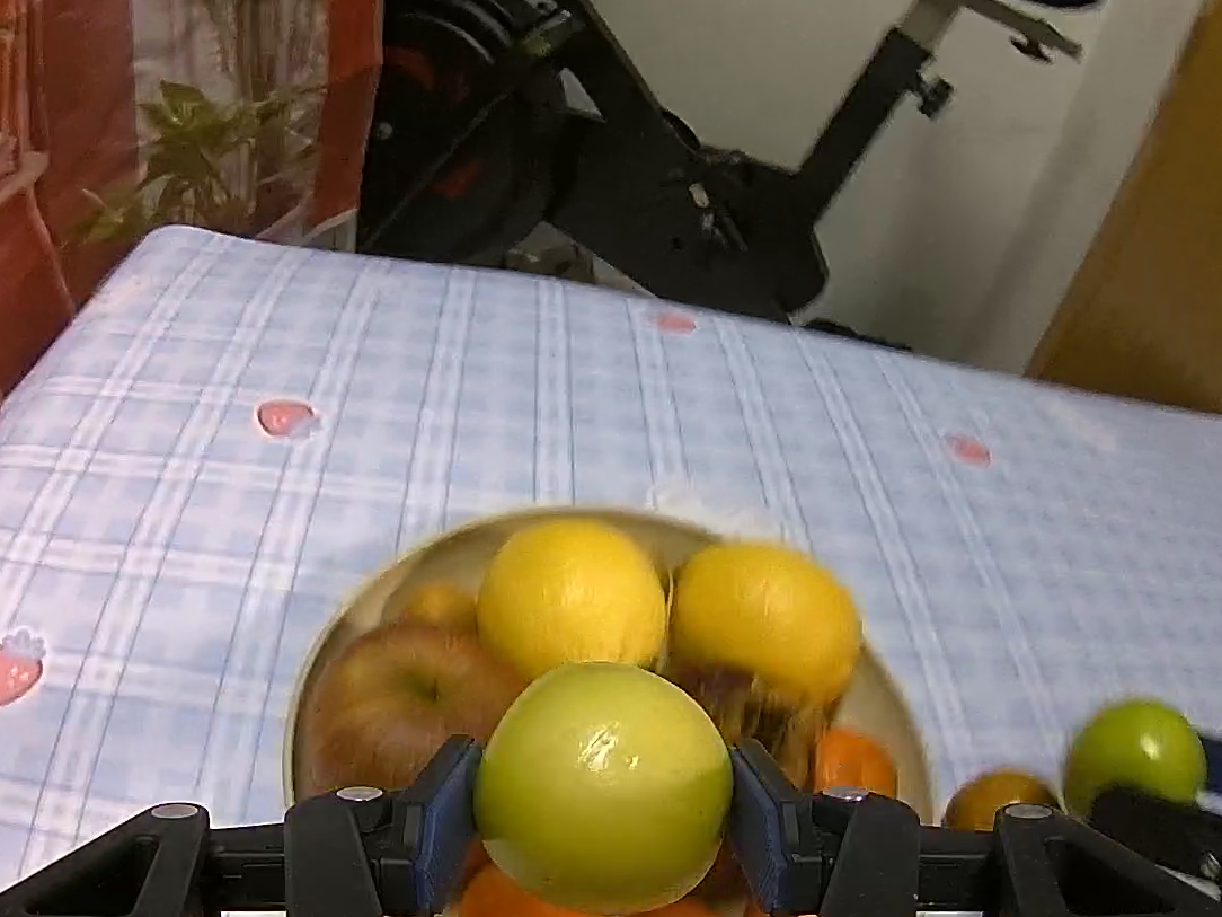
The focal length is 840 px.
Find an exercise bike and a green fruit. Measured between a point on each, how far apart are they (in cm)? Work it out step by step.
Exercise bike: at (486, 137), depth ≈ 104.2 cm
Green fruit: at (604, 778), depth ≈ 12.6 cm
Gap in the image plane ≈ 62.5 cm
Depth gap = 104.2 - 12.6 = 91.6 cm
Straight-line distance = sqrt(gap in the image plane^2 + depth gap^2) = sqrt(62.5^2 + 91.6^2) = 110.9 cm
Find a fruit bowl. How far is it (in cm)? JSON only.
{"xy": [460, 554], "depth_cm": 27.4}
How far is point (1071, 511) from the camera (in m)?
0.418
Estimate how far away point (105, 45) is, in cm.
57.0
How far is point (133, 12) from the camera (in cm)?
57.7
